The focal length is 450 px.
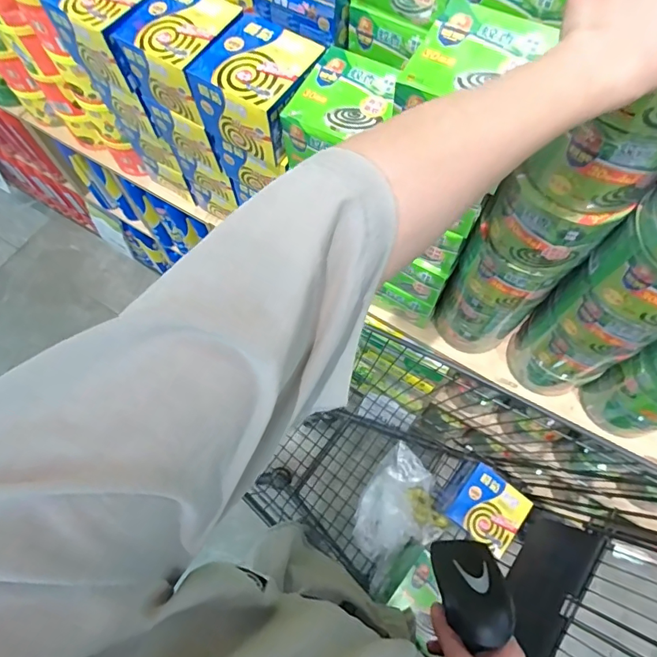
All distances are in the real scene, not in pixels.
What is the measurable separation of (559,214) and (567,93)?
0.935 feet

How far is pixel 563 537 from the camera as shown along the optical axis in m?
0.859

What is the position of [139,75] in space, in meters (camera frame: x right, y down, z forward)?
(-0.292, -0.391, 0.689)

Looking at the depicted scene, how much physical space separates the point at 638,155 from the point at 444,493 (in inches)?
33.79

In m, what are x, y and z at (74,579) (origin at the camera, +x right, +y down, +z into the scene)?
(-0.083, 0.082, 0.148)

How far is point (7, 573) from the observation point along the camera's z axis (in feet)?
0.431

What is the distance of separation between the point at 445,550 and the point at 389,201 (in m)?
0.431

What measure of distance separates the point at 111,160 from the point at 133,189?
0.292 feet

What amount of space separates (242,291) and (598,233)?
0.472 meters

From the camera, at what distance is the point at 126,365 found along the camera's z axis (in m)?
0.170

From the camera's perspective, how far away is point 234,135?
0.654 meters

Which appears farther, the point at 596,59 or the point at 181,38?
the point at 181,38

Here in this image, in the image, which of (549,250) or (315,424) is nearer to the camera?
(549,250)

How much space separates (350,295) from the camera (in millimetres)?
220

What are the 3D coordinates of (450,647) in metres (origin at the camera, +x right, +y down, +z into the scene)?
(0.116, 0.306, 0.444)

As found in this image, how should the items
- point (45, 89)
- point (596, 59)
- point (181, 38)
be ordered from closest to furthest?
1. point (596, 59)
2. point (181, 38)
3. point (45, 89)

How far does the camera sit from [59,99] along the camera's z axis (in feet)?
3.220

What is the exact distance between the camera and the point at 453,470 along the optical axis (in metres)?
1.118

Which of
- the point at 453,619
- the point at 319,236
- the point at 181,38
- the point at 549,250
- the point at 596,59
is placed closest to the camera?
the point at 319,236

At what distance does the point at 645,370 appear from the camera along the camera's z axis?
2.175 feet

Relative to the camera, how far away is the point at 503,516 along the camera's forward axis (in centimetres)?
98.4

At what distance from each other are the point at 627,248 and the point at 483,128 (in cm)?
36.8
